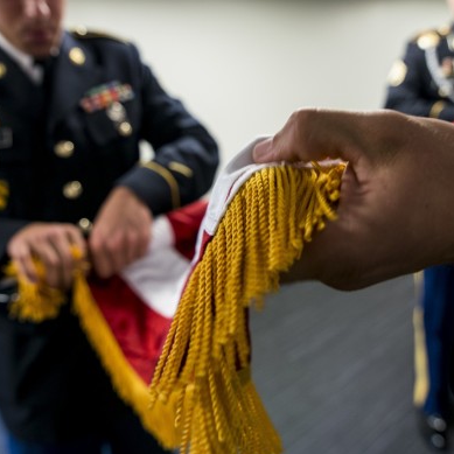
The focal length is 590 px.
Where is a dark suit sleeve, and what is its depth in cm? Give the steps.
Position in the image: (170, 151)
Endpoints: (132, 46), (180, 205)
Size in the image = √((180 − 132)² + (205 − 46)²) = 166 px
Physical size ≈ 26.5 cm
Depth = focal length × physical size ÷ size in the image = 590 × 26.5 ÷ 166 = 94.2 cm
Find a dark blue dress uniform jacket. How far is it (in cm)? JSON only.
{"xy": [441, 75], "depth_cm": 142.8}
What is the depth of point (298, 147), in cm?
47.3
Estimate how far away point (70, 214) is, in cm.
88.6
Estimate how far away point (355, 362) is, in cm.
180.5
